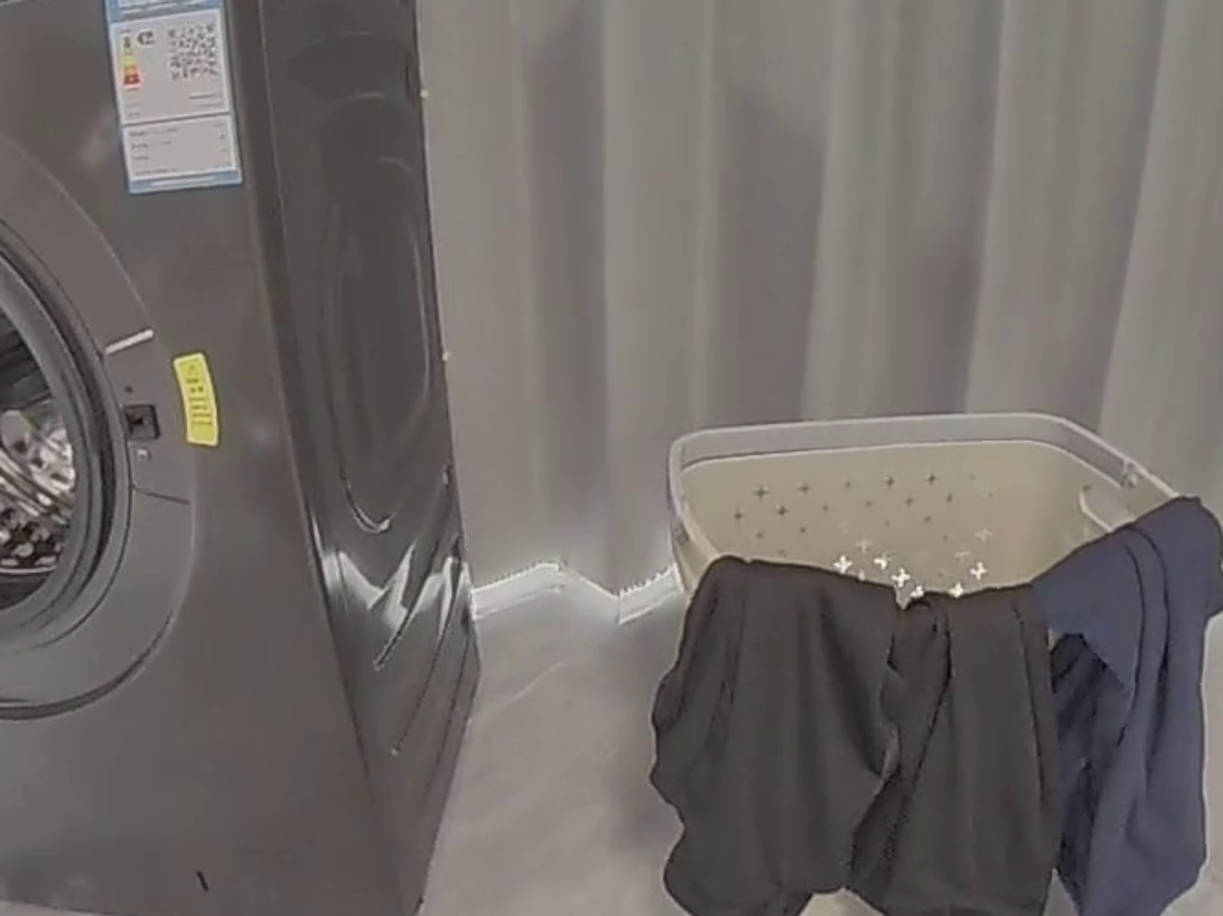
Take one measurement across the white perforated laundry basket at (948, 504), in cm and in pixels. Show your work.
Actual size ≈ 41.4 cm
Endpoints: (673, 519), (1170, 492)
Apparent size = √((1170 − 673)² + (519 − 492)²) = 498 px
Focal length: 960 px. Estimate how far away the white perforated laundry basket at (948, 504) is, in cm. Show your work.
Distance from the camera = focal length × actual size ÷ apparent size = 960 × 41.4 ÷ 498 = 79.8 cm
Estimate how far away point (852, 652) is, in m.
0.589
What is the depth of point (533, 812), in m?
0.892
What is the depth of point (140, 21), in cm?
42.0
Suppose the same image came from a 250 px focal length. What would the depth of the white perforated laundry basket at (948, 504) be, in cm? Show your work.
Distance from the camera = focal length × actual size ÷ apparent size = 250 × 41.4 ÷ 498 = 20.8 cm
